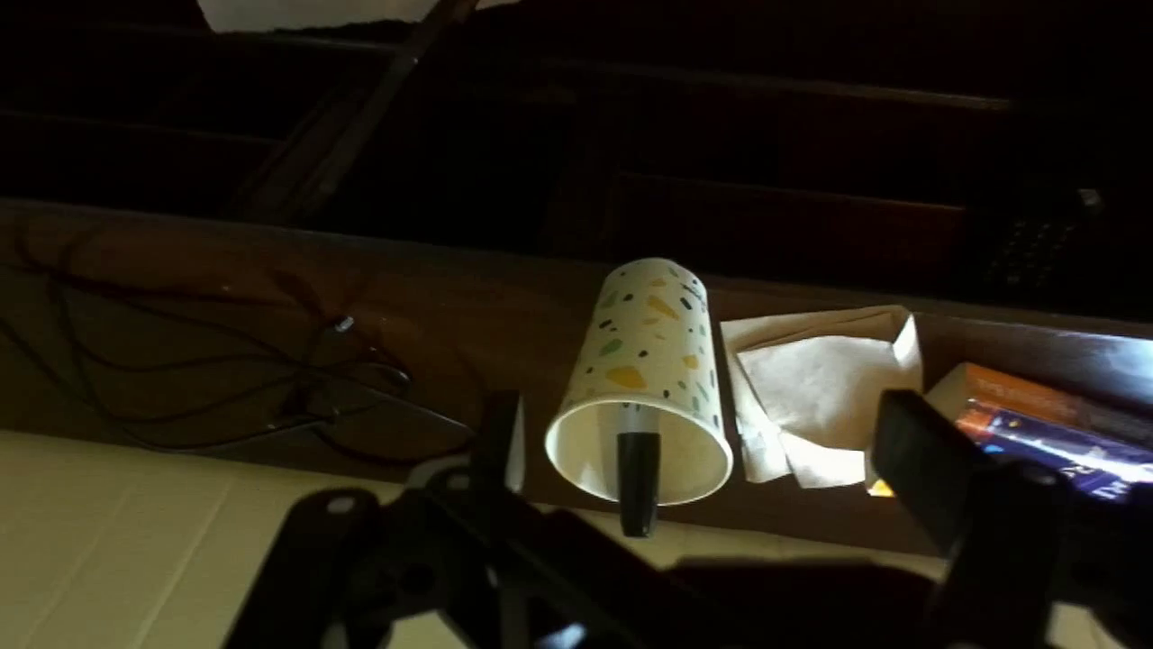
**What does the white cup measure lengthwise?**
Roughly 14 cm at its longest.

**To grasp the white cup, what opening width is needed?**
I'd say 8 cm.

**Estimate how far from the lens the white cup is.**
Its depth is about 31 cm.

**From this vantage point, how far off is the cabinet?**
42 cm.

